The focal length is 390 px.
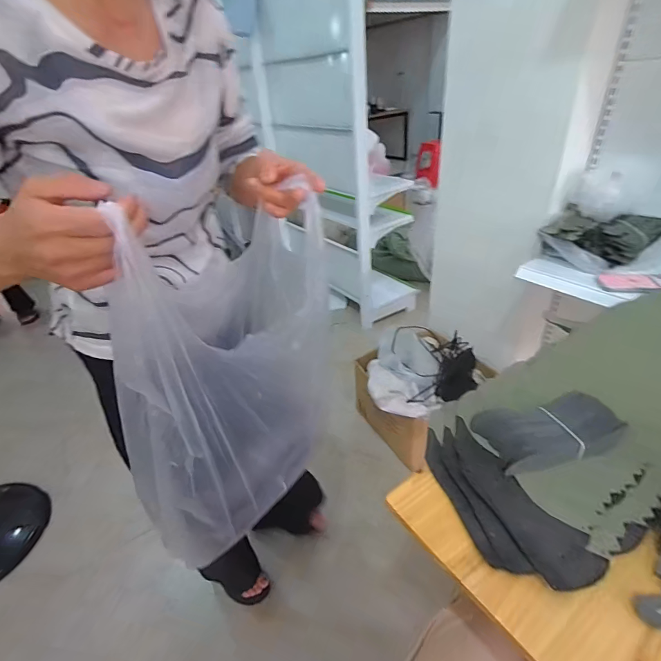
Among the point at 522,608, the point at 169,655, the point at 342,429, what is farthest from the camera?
the point at 342,429

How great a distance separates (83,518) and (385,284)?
1848mm

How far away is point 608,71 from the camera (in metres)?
1.088

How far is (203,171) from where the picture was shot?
61.1 centimetres

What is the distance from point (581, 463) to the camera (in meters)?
0.529

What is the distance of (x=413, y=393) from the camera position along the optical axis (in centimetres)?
133.4

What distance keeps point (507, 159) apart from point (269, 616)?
175.2cm

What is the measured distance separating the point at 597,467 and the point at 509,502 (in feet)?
0.411

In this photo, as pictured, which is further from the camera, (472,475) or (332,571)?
(332,571)

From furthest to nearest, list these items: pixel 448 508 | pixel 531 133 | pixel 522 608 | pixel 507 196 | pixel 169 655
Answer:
pixel 507 196
pixel 531 133
pixel 169 655
pixel 448 508
pixel 522 608

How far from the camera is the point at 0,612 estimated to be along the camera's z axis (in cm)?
146.7

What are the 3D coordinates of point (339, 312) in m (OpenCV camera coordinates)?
(0.056, -0.118, 2.520)

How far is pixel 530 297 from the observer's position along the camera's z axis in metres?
1.564

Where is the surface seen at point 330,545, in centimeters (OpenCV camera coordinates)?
(0.1, 77.2, 139.7)

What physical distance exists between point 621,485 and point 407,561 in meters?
0.981

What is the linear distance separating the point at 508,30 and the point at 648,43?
0.388 meters

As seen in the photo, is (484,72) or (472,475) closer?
(472,475)

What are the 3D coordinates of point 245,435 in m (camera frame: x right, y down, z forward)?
(-0.108, 0.135, 0.499)

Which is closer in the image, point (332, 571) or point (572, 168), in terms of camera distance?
point (572, 168)

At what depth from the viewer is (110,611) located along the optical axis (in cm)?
125.3

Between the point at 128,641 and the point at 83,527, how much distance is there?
23.84 inches

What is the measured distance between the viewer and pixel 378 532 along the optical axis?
137.4 centimetres

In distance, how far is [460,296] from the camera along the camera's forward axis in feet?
5.660
